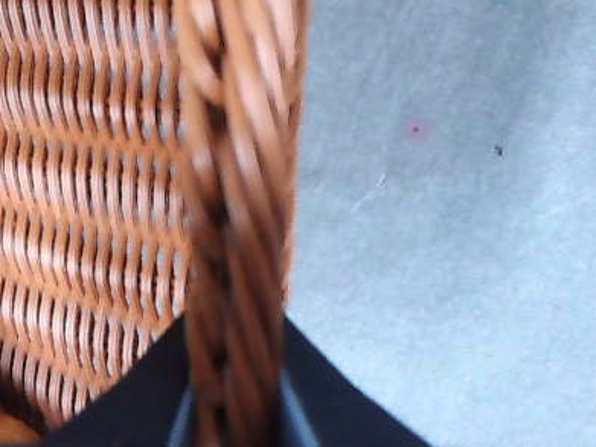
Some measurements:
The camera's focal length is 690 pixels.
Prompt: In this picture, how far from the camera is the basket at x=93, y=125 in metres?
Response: Around 0.170 meters.

